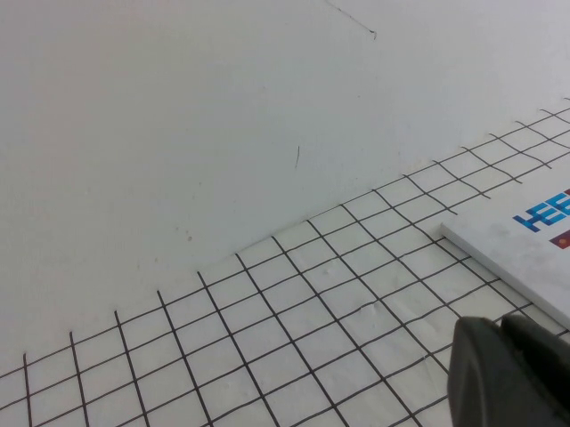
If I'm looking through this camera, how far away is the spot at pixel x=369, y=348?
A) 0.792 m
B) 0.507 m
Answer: B
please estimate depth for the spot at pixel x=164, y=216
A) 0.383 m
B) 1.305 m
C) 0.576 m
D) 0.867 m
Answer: C
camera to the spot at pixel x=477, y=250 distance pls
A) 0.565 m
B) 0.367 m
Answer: A
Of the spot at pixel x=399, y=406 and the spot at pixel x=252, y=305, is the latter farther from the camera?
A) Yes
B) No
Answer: A
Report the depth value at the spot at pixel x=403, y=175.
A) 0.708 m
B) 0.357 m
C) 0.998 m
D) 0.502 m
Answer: A
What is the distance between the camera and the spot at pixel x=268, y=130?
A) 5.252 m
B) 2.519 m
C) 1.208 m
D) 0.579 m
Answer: D
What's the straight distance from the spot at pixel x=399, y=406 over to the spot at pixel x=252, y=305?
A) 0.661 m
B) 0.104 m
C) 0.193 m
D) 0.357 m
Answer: C
